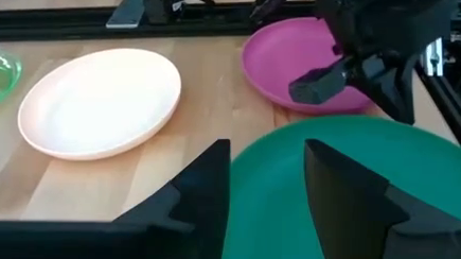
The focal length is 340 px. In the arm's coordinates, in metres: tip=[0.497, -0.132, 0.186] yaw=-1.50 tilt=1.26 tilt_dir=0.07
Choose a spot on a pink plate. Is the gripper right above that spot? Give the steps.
Pink plate: at (288, 48)
Spot straight below the gripper: below the image
Offset right in the image ~ 0.061 m
Offset up in the image ~ 0.339 m
Image right, in the arm's axes = (cos(yaw), sin(yaw)) = (cos(-1.50), sin(-1.50)) = (0.071, -0.997)
Image up, in the arm's axes = (-sin(yaw), cos(yaw)) = (0.997, 0.071)
Move = offset right * image right + offset up * image up = 0.061 * (0.071, -0.997) + 0.339 * (0.997, 0.071) = (0.342, -0.037) m
Goal = tip + move = (0.497, -0.132) + (0.342, -0.037) = (0.839, -0.169) m
Length of the move = sqrt(0.342**2 + (-0.037)**2) = 0.344 m
Lined up (within 0.02 m)? 0.344 >= 0.02, so no
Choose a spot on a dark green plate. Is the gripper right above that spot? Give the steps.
Dark green plate: at (271, 247)
Spot straight below the gripper: below the image
Offset right in the image ~ 0.015 m
Offset up in the image ~ 0.066 m
Image right, in the arm's axes = (cos(yaw), sin(yaw)) = (cos(-1.50), sin(-1.50)) = (0.071, -0.997)
Image up, in the arm's axes = (-sin(yaw), cos(yaw)) = (0.997, 0.071)
Move = offset right * image right + offset up * image up = 0.015 * (0.071, -0.997) + 0.066 * (0.997, 0.071) = (0.067, -0.010) m
Goal = tip + move = (0.497, -0.132) + (0.067, -0.010) = (0.564, -0.142) m
Length of the move = sqrt(0.067**2 + (-0.010)**2) = 0.068 m
Lined up (within 0.02 m)? 0.068 >= 0.02, so no
